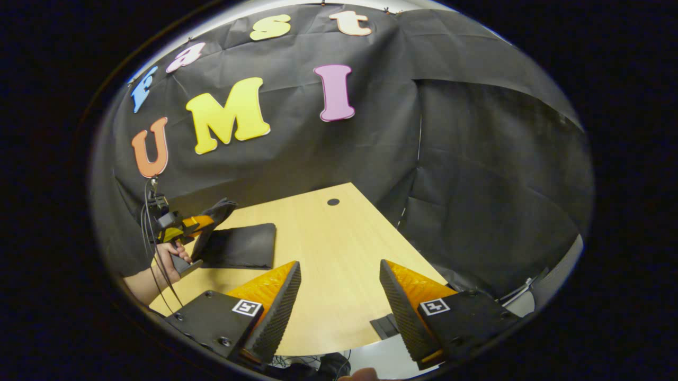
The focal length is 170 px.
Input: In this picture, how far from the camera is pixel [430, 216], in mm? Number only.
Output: 887
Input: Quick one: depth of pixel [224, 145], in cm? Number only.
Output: 55
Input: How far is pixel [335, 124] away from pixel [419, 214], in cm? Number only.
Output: 75
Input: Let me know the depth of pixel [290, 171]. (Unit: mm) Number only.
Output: 707
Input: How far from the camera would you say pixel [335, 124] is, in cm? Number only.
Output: 66
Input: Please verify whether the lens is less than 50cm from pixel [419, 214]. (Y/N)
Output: N
